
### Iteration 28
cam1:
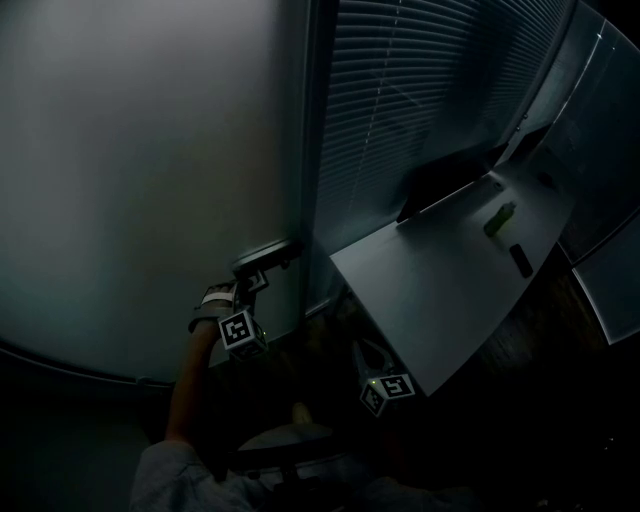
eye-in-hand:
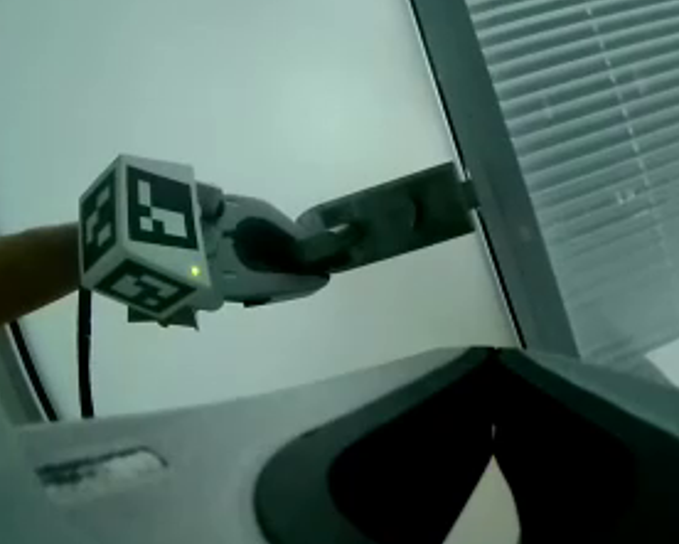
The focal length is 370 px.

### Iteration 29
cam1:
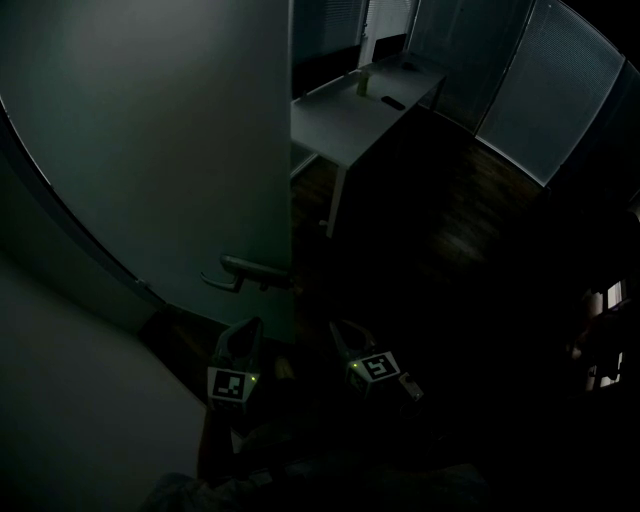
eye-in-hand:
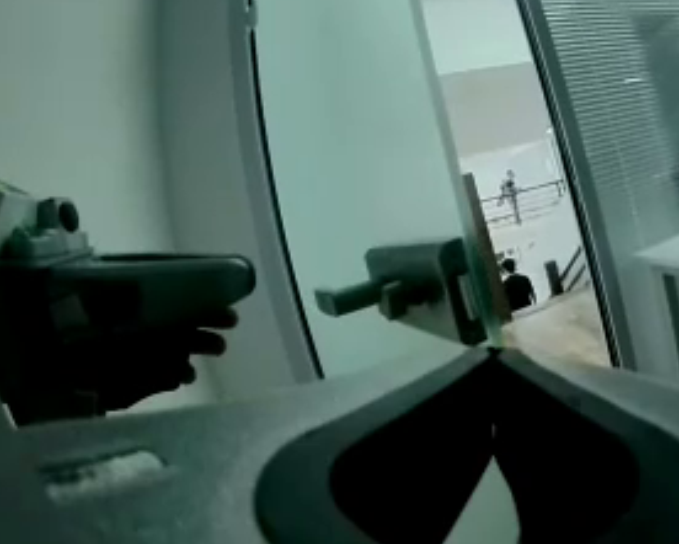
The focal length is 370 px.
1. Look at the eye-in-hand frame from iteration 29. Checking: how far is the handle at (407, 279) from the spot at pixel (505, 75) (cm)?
260.9
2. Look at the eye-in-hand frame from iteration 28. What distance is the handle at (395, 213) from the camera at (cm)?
33.7
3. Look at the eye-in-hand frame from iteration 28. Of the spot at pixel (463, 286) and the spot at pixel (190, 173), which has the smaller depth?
spot at pixel (190, 173)
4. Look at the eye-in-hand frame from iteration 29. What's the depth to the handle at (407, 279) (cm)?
28.0
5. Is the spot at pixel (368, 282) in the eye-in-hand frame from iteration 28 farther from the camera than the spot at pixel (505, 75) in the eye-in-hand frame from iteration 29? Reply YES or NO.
NO
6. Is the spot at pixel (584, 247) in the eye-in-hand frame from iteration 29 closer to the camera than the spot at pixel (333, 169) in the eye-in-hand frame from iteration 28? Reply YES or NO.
NO
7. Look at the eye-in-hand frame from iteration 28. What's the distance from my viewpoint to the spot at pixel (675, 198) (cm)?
30.5
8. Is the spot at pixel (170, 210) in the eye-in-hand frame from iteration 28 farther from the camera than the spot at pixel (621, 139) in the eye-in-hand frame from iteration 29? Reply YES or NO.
NO
